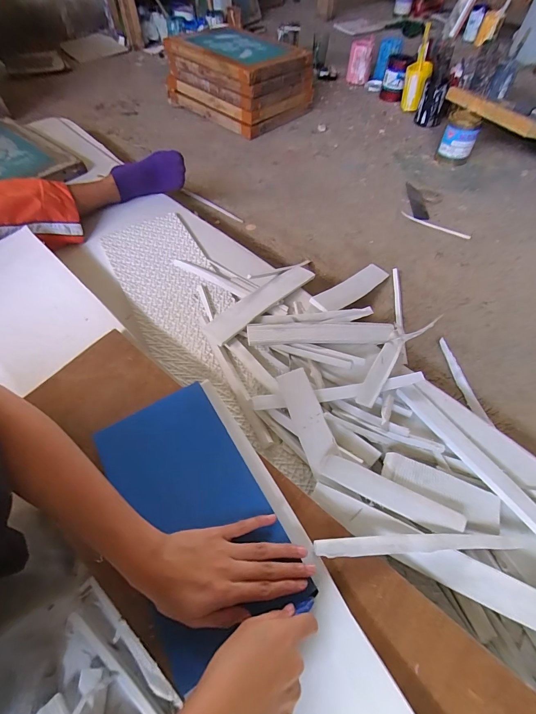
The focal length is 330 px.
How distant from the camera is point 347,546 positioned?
36.1cm

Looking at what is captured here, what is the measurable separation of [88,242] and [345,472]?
76.0 centimetres

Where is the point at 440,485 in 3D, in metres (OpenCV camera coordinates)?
(0.234, 0.174, 0.442)

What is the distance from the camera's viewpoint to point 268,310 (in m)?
0.636

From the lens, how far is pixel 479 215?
0.966 meters

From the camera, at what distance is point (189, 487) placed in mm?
389

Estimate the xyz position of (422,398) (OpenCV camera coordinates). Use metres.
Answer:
(0.256, 0.070, 0.542)

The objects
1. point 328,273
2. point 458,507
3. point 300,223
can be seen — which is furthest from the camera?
point 300,223

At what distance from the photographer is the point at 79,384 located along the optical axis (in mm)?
503

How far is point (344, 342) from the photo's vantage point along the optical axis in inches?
23.83

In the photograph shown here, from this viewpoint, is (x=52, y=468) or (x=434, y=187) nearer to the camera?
(x=52, y=468)

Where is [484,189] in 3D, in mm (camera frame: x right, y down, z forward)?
(692, -535, 1046)

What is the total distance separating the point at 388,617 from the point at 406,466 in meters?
0.179

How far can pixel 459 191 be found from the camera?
104.5cm

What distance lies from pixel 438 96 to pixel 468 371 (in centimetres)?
121.5

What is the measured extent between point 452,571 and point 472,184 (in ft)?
3.802

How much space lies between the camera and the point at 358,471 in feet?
1.411

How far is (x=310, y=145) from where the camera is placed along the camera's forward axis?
1.253 metres

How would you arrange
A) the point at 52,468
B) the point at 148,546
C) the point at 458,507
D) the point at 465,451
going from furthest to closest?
the point at 465,451, the point at 458,507, the point at 148,546, the point at 52,468

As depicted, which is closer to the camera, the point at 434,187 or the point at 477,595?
the point at 477,595

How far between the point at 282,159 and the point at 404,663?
4.307ft

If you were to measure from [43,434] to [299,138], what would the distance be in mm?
1445

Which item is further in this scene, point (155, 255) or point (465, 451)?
point (155, 255)
